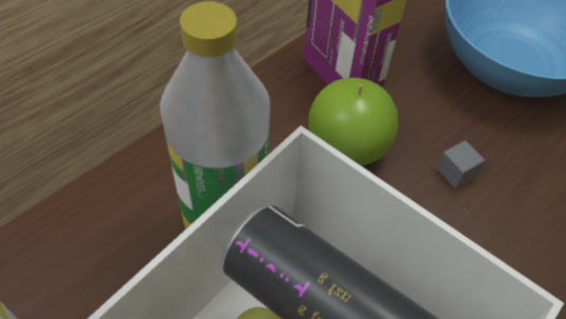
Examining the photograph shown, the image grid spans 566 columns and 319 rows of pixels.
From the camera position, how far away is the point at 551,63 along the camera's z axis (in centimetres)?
61.3

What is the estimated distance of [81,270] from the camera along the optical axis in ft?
1.50

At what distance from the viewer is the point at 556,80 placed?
513 millimetres

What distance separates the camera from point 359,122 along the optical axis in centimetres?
47.3

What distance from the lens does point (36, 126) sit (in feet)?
2.53

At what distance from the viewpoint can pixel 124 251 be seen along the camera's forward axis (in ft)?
1.54

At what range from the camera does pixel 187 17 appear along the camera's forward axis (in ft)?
1.02
